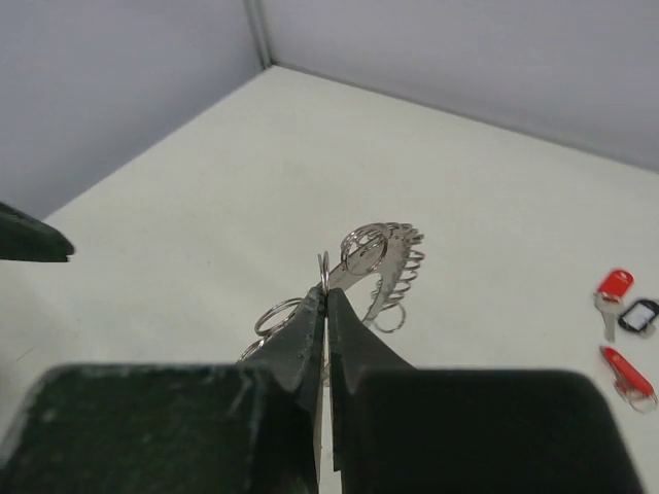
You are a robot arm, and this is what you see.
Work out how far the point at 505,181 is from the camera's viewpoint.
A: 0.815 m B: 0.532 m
B
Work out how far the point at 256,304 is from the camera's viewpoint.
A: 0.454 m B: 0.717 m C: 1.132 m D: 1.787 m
A
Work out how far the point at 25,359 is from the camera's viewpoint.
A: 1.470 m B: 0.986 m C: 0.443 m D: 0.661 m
C
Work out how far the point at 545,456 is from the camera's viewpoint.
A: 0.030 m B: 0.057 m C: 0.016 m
A
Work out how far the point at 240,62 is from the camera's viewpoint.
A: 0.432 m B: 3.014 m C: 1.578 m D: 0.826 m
D
